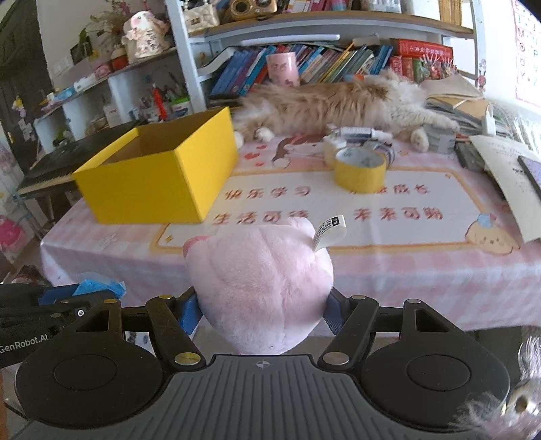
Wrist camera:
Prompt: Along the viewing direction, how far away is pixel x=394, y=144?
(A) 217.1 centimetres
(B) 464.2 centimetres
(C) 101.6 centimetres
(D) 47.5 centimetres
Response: D

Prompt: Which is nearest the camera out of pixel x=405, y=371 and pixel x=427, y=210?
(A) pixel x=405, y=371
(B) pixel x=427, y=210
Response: A

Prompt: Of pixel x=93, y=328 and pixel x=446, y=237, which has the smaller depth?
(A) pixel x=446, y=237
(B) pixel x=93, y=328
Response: B

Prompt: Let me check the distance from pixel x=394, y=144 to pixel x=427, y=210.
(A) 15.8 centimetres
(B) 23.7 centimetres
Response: B

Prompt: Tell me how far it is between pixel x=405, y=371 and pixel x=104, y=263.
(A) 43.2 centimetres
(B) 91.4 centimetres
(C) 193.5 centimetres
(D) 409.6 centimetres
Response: A

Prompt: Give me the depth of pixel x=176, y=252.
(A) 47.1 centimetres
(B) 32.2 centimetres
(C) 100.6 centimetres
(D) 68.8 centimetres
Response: B

